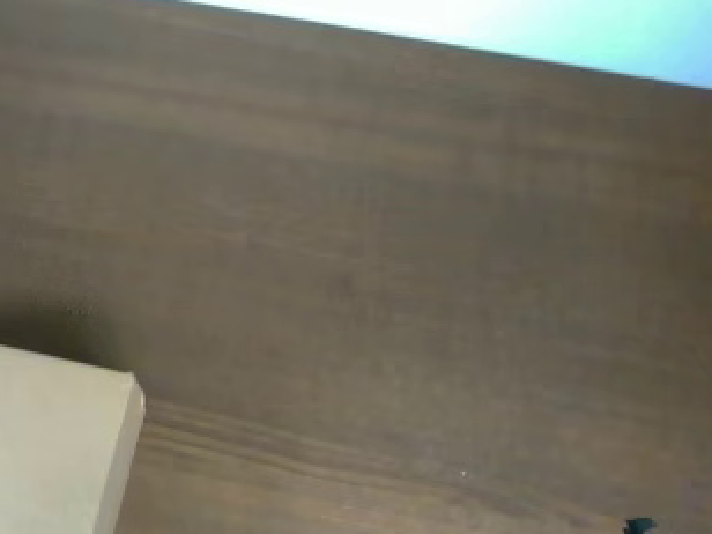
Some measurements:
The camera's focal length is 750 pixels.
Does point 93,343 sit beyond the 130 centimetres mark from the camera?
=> Nope.
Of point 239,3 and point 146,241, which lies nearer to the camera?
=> Point 146,241, I think.
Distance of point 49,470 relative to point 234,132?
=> Somewhere around 34.8 centimetres.
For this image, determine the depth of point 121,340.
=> Close to 55.7 centimetres.
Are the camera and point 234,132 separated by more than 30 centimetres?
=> Yep.
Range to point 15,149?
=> 61.0 centimetres, roughly.
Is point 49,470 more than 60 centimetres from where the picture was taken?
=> Nope.
